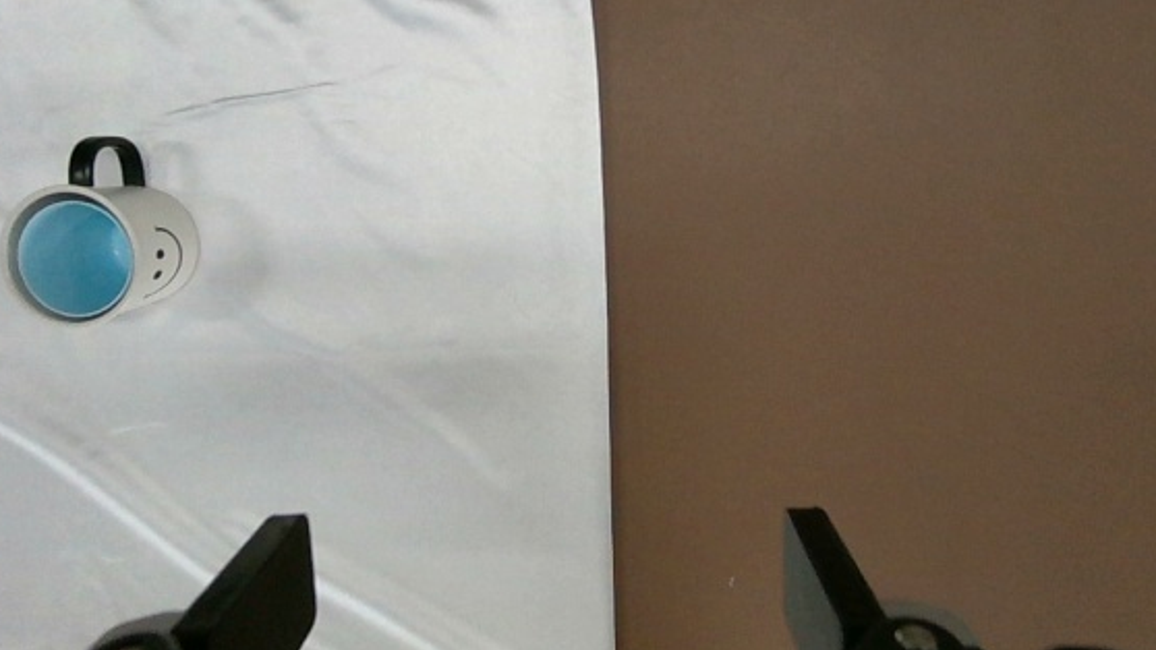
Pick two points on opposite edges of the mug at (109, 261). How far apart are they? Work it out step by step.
Physical span ≈ 9.3 cm
Edge pixels: (52, 189), (143, 304)
Apparent span = √((143 − 52)² + (304 − 189)²) = 147 px
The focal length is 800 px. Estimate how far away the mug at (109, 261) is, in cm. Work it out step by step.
Depth = focal length × physical span ÷ apparent span = 800 × 9.3 ÷ 147 = 50.6 cm
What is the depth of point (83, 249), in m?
0.54
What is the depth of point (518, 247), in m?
0.59
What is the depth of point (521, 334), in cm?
59.9
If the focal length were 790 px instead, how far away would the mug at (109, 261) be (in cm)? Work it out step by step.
Depth = focal length × physical span ÷ apparent span = 790 × 9.3 ÷ 147 = 50.0 cm
